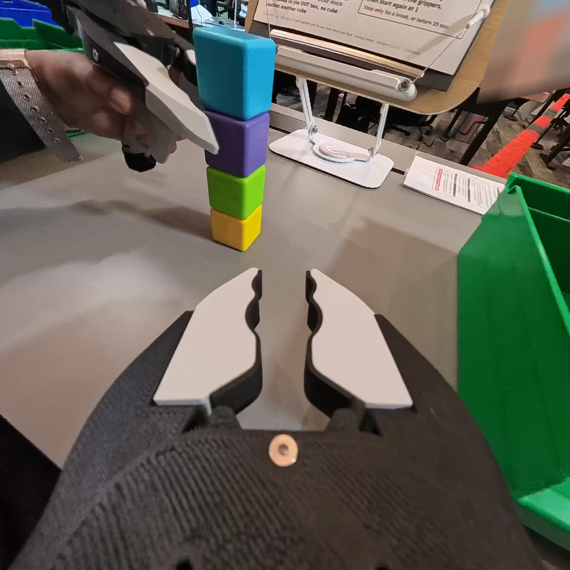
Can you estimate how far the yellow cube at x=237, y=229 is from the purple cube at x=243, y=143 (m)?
0.082 m.
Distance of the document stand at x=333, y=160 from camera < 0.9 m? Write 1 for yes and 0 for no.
1
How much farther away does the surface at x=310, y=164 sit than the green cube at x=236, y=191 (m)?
0.219 m.
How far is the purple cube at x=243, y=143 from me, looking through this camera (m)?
0.185 m.
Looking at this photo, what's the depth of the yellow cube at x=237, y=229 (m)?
0.247 m.
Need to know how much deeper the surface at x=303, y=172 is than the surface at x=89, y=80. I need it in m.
0.228 m.
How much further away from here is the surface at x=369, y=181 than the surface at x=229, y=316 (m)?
0.330 m.
